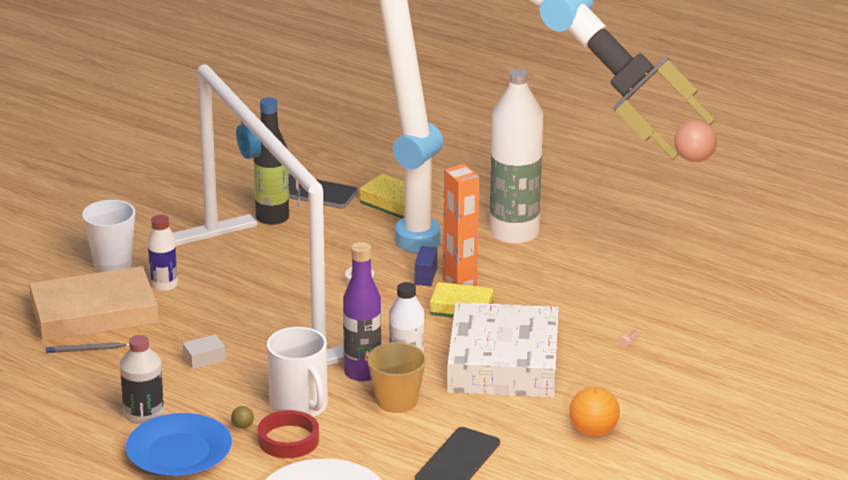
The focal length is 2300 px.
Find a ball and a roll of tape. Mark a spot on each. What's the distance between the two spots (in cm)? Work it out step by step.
Ball: at (242, 417), depth ~ 351.9 cm
Roll of tape: at (288, 447), depth ~ 346.5 cm
Gap in the image plane ~ 8.4 cm
Depth gap = 351.9 - 346.5 = 5.4 cm
Distance = sqrt(gap in the image plane**2 + depth gap**2) = sqrt(8.4**2 + 5.4**2) = 10.0 cm
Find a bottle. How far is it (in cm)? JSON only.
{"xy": [270, 173], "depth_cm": 401.8}
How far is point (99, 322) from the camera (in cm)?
376.2
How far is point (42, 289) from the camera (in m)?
3.815
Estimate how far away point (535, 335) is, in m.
3.668
